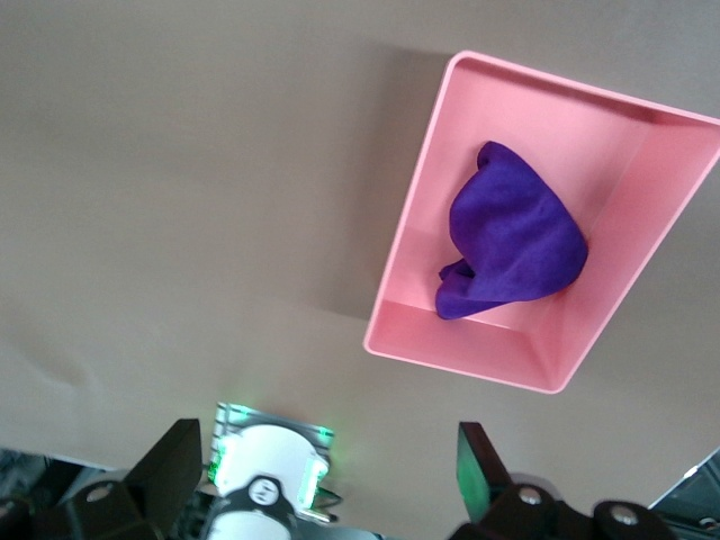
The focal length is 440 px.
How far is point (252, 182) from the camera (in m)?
0.508
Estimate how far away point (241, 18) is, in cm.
42.0
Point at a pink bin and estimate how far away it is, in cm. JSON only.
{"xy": [411, 242], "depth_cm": 53.3}
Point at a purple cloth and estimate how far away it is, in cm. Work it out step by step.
Location: (513, 230)
Edges: (449, 227), (587, 250)
Span in pixels = √((587 − 449)² + (250 − 227)²) = 140 px
True span ≈ 16.2 cm
Depth = focal length × true span / span in pixels = 440 × 16.2 / 140 = 50.9 cm
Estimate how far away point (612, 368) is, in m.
0.610
